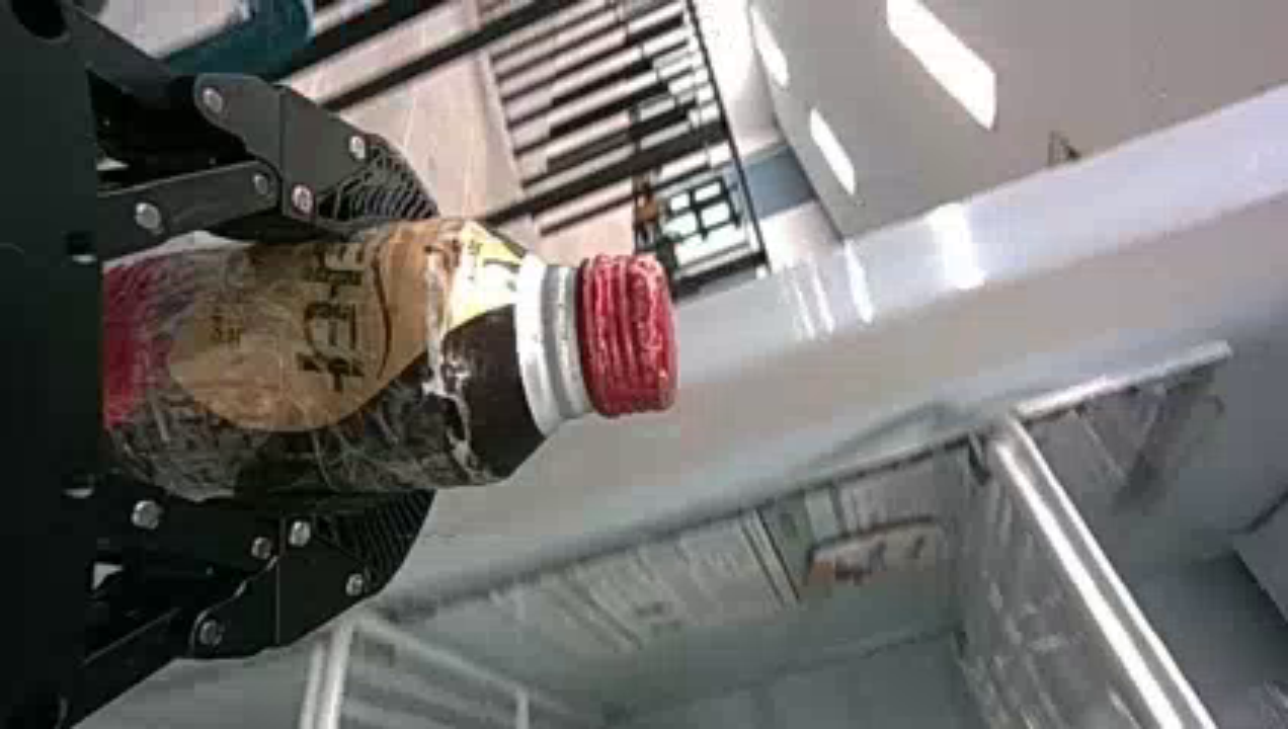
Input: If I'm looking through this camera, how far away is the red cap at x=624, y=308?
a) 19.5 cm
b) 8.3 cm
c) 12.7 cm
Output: c)
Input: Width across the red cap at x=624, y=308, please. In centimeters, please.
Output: 1.8 cm
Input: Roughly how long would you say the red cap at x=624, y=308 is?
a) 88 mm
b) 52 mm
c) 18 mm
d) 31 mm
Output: d)
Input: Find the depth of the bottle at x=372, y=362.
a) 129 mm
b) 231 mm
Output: a)
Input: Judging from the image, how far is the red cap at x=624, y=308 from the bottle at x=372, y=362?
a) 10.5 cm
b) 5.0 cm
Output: b)
